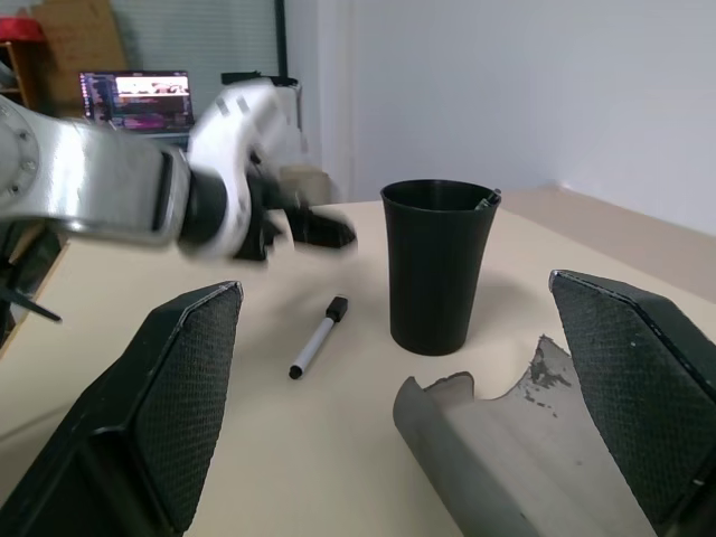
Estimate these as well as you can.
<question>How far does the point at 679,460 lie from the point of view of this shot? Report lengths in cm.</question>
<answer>6.3 cm</answer>
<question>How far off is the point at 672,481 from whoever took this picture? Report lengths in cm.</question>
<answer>6.4 cm</answer>
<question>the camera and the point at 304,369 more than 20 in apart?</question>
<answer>no</answer>
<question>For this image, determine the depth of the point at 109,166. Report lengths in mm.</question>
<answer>204 mm</answer>
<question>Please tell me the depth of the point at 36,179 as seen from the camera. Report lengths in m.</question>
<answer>0.189 m</answer>
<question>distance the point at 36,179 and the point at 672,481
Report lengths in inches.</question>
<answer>9.2 in</answer>
